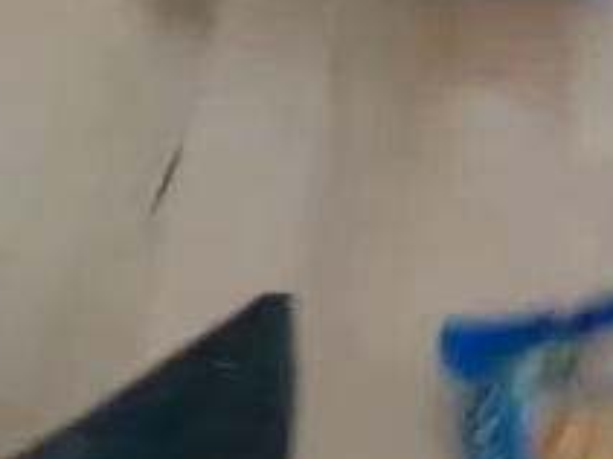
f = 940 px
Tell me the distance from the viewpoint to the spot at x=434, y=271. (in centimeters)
About 30.6 cm.
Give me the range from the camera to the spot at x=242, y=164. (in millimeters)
About 327 mm from the camera.
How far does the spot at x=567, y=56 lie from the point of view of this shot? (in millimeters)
Looks like 375 mm.
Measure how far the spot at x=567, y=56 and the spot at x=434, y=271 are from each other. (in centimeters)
Close to 12.7 cm.
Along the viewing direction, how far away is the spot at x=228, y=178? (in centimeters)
32.3 cm from the camera.
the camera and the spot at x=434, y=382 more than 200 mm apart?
yes
